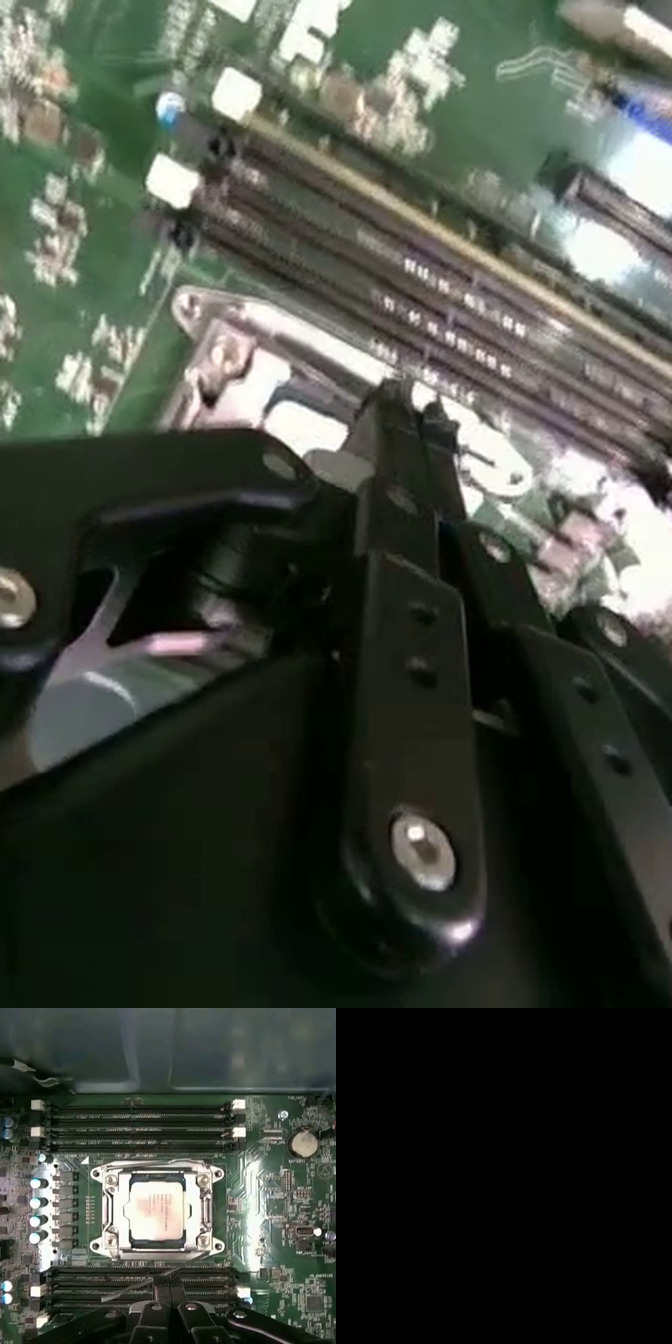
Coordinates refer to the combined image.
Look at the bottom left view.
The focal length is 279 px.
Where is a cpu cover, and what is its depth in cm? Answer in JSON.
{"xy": [112, 1211], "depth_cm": 20.9}
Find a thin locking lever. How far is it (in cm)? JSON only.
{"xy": [139, 1283], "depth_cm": 21.0}
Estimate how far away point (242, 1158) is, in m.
0.22
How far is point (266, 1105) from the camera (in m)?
0.22
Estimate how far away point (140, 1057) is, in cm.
16.6
